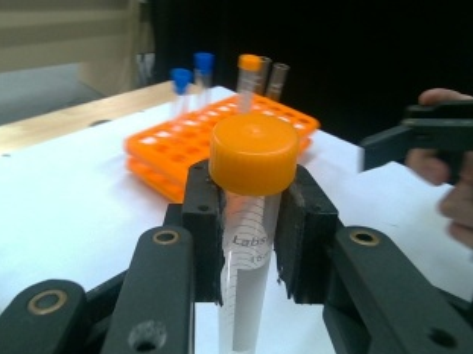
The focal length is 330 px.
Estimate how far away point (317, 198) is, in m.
0.084
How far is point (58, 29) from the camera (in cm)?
147.6
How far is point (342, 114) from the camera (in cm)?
107.0
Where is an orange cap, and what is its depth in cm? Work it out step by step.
Pixel: (254, 140)
Endpoints: (209, 151), (296, 157)
Size in the image = sqrt((296 - 209)^2 + (157 - 151)^2) = 87 px
True size ≈ 2.3 cm
Distance from the camera = focal length * true size / size in the image = 330 * 2.3 / 87 = 8.7 cm
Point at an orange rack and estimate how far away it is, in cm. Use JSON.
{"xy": [168, 148], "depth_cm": 34.0}
